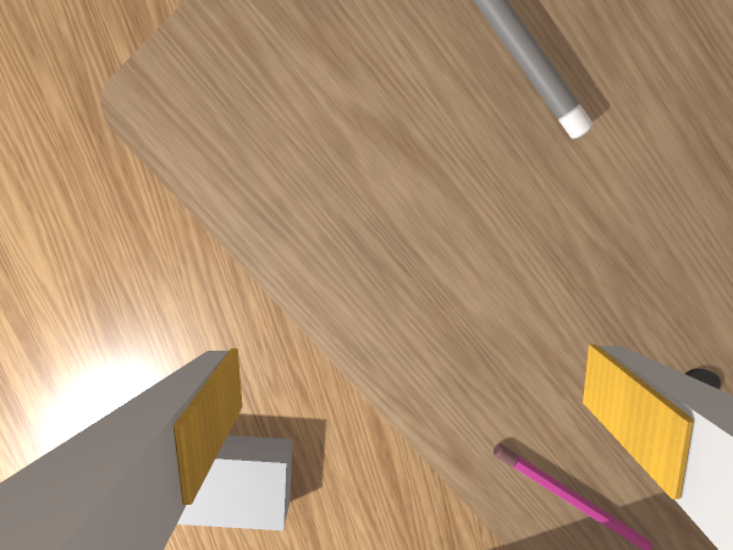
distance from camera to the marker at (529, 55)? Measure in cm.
20.6 cm
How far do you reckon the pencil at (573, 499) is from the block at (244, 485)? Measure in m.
0.190 m
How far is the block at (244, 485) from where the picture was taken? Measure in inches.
9.8 in
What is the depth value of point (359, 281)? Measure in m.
0.242 m
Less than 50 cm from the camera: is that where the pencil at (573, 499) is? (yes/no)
yes
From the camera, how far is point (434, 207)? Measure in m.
0.233 m
